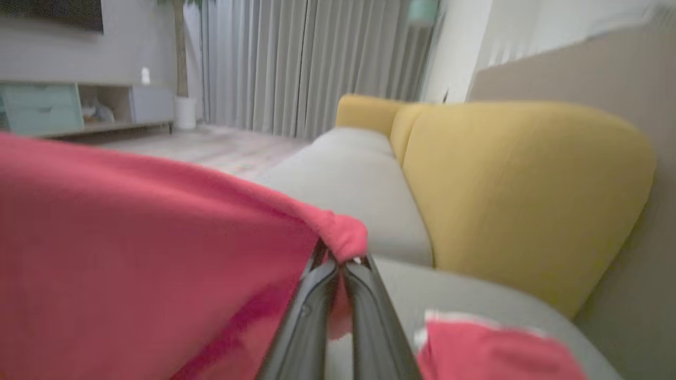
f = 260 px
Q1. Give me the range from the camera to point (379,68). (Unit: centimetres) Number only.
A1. 332.6

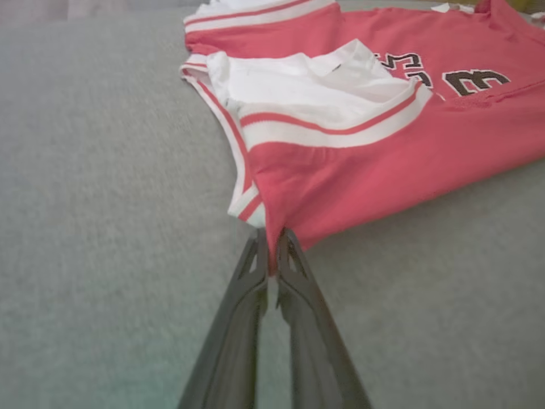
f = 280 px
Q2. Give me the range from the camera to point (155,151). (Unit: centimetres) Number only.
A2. 16.7

